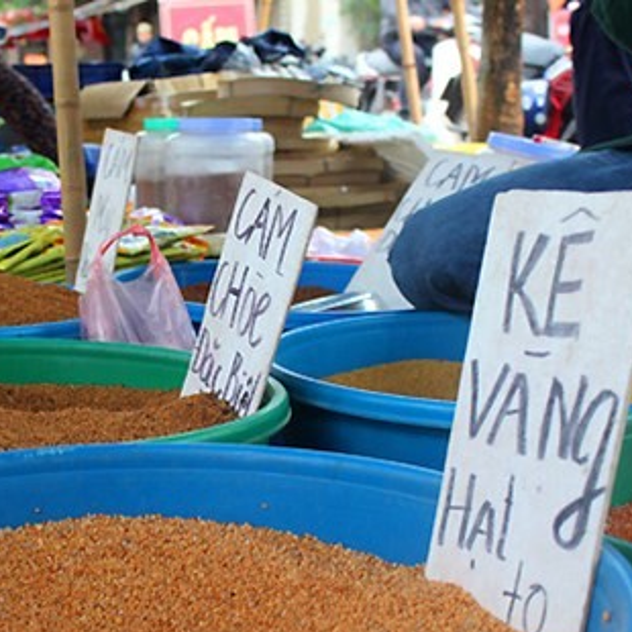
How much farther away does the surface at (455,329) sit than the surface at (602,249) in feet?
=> 2.5 feet
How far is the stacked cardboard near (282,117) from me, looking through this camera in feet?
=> 13.0 feet
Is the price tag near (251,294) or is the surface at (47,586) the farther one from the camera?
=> the price tag near (251,294)
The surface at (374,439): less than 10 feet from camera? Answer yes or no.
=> yes
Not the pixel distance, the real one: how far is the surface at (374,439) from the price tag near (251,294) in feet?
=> 0.6 feet
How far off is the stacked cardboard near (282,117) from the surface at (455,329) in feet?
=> 6.5 feet
